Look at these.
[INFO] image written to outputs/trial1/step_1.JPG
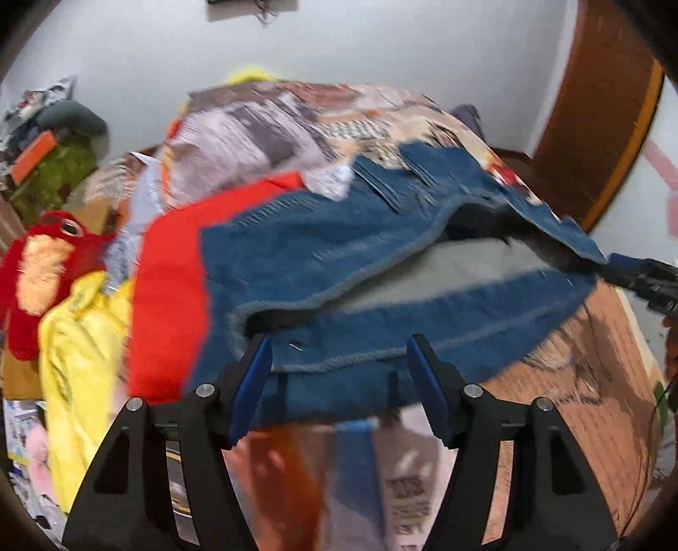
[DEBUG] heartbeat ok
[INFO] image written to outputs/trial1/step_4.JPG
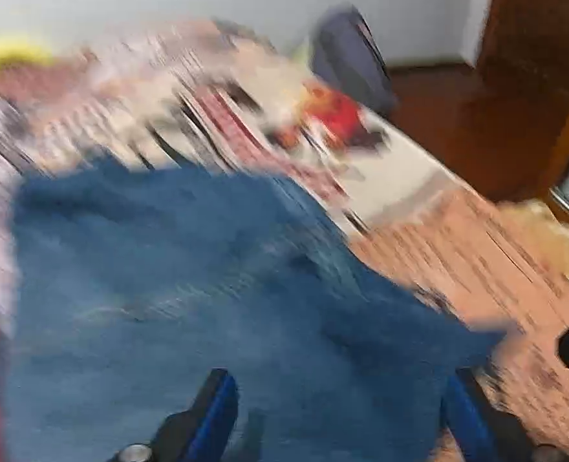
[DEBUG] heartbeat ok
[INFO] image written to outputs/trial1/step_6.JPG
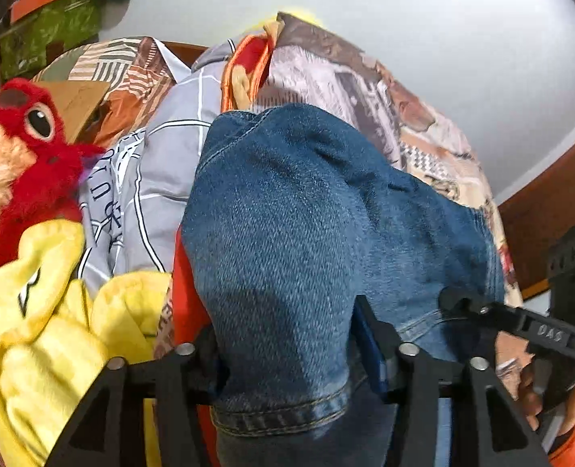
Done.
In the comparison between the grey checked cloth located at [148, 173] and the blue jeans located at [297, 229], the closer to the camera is the blue jeans.
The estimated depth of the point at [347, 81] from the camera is 29.2 centimeters.
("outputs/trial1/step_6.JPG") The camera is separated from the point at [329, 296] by 8.9 centimeters.
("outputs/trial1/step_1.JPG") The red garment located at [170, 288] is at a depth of 21.8 centimeters.
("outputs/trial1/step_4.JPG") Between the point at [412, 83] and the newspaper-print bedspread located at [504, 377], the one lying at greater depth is the point at [412, 83].
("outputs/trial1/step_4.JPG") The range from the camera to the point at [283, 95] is 52.7 centimeters.
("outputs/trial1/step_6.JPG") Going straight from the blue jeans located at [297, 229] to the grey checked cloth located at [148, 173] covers 18.6 centimeters.
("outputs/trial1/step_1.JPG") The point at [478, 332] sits 18.4 centimeters from the camera.
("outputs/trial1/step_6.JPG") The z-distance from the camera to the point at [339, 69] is 28.7 centimeters.
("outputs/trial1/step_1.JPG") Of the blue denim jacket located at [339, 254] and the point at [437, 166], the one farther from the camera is the point at [437, 166].
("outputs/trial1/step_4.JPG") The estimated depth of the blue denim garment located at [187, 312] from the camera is 20.5 centimeters.
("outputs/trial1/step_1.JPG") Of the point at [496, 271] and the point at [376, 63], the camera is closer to the point at [496, 271].
